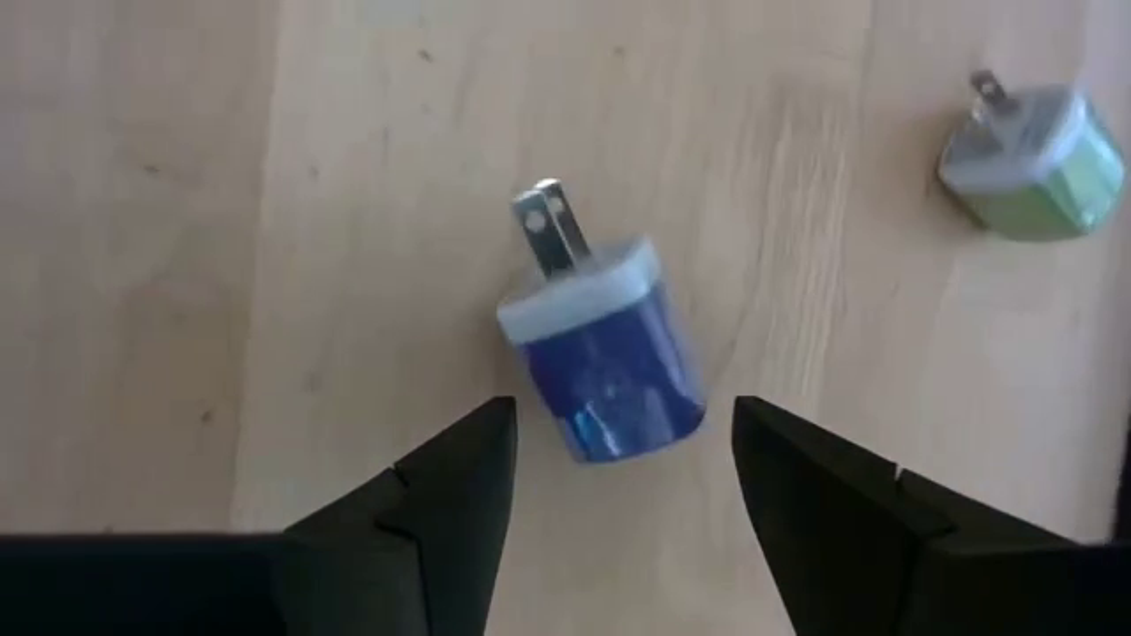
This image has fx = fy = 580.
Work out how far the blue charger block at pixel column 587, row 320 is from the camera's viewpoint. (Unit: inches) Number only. 3.8
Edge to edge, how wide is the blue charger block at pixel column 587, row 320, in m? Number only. 0.026
